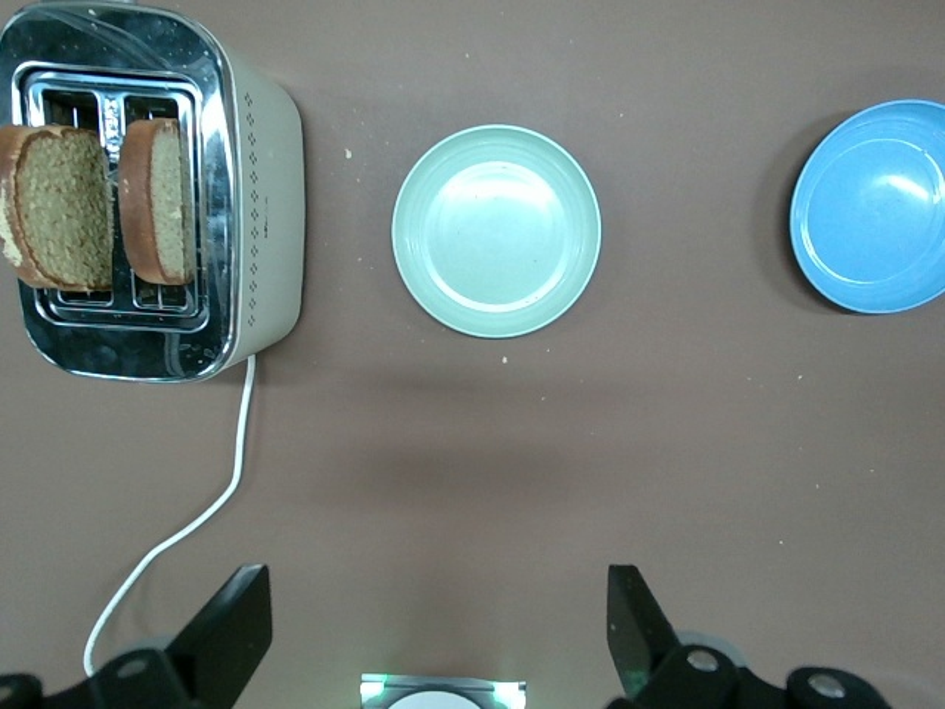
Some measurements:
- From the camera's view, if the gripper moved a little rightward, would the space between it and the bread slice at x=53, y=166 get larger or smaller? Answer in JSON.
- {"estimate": "larger"}
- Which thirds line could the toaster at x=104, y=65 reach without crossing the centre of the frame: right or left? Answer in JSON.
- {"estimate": "left"}
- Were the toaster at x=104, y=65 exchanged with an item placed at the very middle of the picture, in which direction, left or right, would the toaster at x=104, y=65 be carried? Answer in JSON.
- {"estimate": "right"}
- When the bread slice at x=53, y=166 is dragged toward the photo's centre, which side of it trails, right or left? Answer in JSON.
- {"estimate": "left"}
